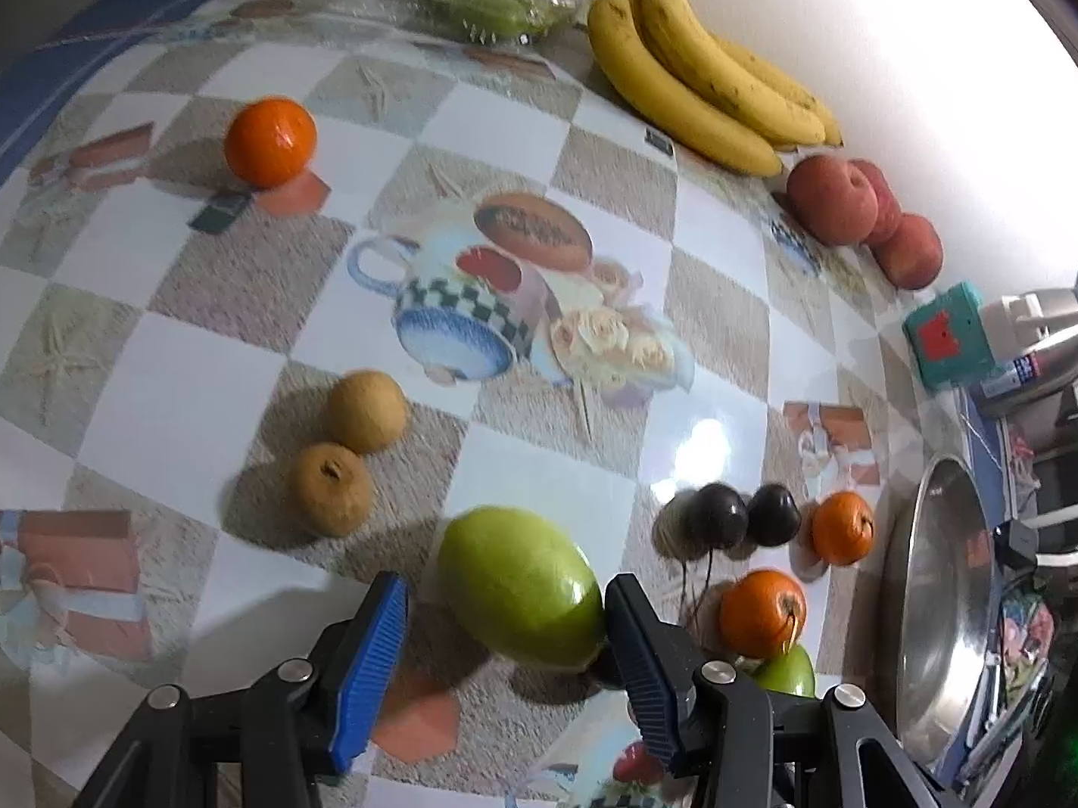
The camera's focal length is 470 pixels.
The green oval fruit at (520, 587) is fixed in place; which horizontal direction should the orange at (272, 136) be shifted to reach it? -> Right
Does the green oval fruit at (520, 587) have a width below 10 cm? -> Yes
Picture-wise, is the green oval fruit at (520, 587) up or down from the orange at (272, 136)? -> Down
